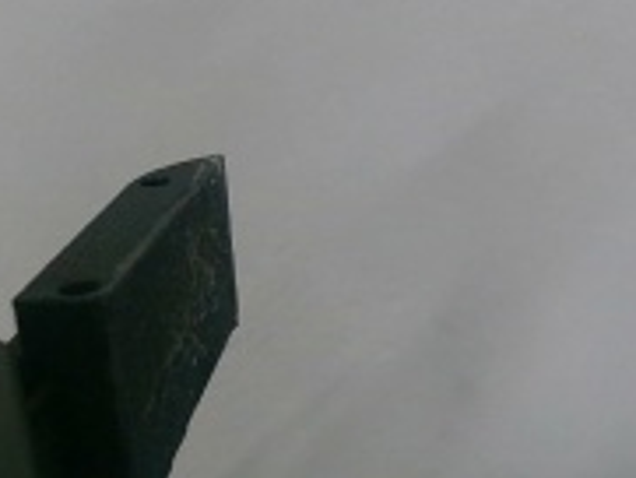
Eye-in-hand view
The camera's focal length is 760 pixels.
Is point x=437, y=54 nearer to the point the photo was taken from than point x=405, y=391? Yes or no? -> No
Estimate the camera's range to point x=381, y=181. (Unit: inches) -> 7.1 inches
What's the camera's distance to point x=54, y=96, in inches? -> 7.5 inches
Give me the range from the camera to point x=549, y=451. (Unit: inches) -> 6.2 inches
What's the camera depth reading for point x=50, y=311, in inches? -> 3.0 inches
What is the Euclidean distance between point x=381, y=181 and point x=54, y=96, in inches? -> 3.1 inches
